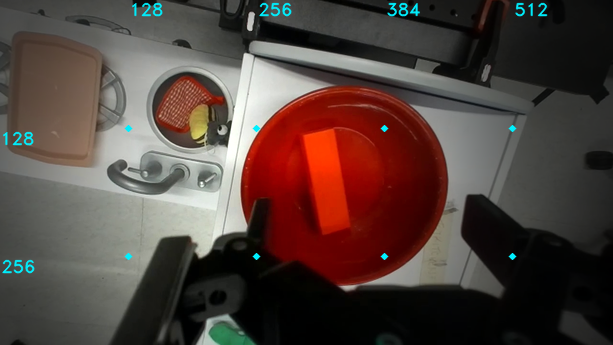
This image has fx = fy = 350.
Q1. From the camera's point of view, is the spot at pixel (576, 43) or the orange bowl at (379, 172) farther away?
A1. In this photo, of the orange bowl at (379, 172) and the spot at pixel (576, 43), the more distant one is the spot at pixel (576, 43).

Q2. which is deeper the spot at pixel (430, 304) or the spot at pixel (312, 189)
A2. Of the spot at pixel (430, 304) and the spot at pixel (312, 189), the one sitting further away is the spot at pixel (312, 189).

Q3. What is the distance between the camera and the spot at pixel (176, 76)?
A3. The scene depth at the spot at pixel (176, 76) is 653 mm.

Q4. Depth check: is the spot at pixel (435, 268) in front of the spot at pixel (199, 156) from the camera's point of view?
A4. Yes.

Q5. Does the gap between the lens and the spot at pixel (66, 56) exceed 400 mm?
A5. Yes.

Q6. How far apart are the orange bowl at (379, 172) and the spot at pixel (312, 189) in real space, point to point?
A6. Measured in 3D, the distance from the orange bowl at (379, 172) to the spot at pixel (312, 189) is 64 mm.

